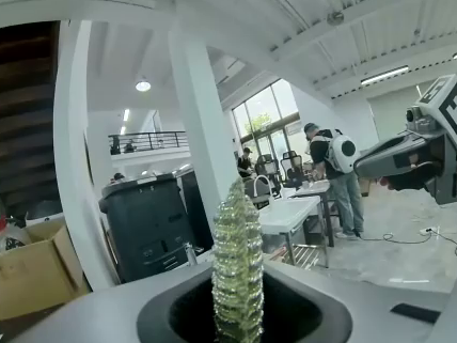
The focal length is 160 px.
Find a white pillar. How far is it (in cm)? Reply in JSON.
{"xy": [205, 125], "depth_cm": 106.3}
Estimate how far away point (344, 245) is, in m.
1.866
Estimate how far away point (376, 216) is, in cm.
224.4
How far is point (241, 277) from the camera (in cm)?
7.1
